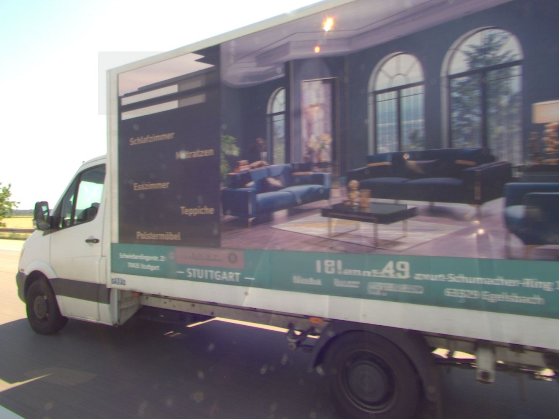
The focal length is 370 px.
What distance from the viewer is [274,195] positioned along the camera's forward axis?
9.49 feet

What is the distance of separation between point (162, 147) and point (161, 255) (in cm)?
108

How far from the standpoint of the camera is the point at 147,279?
12.2 ft

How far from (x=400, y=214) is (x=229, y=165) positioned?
1.41 metres

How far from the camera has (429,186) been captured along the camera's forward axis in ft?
7.75

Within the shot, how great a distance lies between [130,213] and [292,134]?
2.22 metres

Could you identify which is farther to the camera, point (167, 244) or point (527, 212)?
point (167, 244)

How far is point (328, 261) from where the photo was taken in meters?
2.66

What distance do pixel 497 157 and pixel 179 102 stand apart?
2548mm

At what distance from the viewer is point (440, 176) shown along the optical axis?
2327 millimetres

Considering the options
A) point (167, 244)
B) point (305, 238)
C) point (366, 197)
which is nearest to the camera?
point (366, 197)

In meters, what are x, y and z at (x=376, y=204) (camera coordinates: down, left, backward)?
(-0.03, -0.64, -2.52)

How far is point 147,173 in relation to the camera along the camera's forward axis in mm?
4198

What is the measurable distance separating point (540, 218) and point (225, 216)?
2136 mm

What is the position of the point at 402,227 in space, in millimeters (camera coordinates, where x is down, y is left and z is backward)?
(110, -791, -2438)

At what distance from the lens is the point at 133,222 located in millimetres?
4066

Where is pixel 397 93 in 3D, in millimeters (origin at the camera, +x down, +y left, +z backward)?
(-722, -762, -2468)

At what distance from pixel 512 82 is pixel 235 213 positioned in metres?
2.03

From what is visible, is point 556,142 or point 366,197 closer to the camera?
point 556,142

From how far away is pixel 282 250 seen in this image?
2.83m

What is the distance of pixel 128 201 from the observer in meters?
4.00

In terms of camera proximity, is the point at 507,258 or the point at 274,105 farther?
the point at 274,105

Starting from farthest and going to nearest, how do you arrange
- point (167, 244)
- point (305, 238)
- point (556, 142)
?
point (167, 244), point (305, 238), point (556, 142)
